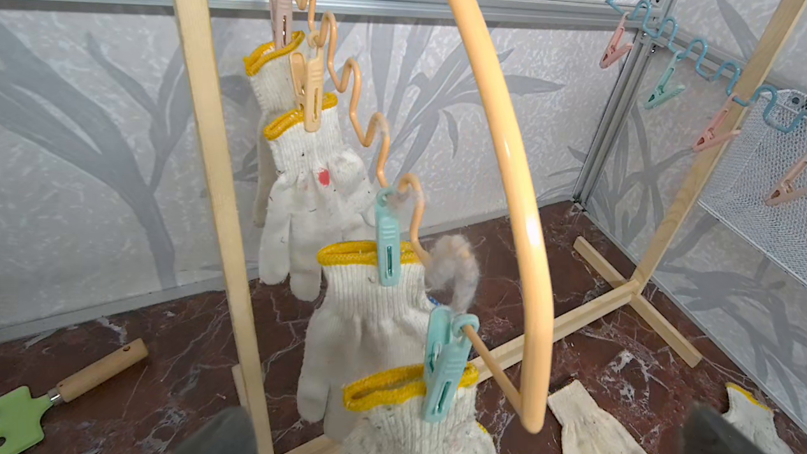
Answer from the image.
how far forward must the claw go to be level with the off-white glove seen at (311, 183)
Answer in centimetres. around 18.7cm
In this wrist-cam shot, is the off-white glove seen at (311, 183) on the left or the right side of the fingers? left
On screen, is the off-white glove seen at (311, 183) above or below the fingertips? above
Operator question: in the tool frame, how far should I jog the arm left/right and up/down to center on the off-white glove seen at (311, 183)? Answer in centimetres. left 9.9cm / down 3.7cm
